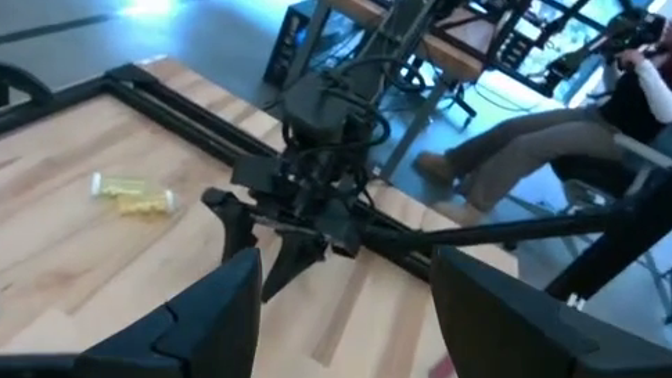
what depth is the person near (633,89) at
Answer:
about 2056 mm
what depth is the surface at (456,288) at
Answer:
about 93 mm
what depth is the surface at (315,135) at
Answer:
about 423 mm
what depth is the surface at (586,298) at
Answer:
about 594 mm
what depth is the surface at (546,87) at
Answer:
about 1804 mm
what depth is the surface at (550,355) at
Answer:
about 64 mm
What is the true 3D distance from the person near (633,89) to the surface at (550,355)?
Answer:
about 2411 mm
